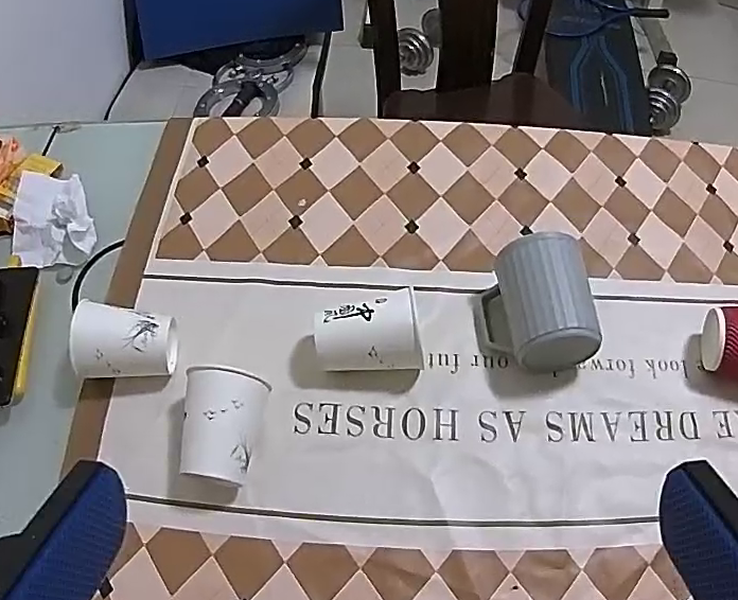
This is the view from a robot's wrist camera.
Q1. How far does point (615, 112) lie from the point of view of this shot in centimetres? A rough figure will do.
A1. 164

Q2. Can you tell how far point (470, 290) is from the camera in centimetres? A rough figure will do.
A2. 62

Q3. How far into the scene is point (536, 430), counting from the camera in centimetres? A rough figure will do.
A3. 55

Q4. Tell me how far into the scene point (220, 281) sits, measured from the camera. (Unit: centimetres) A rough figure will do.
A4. 63

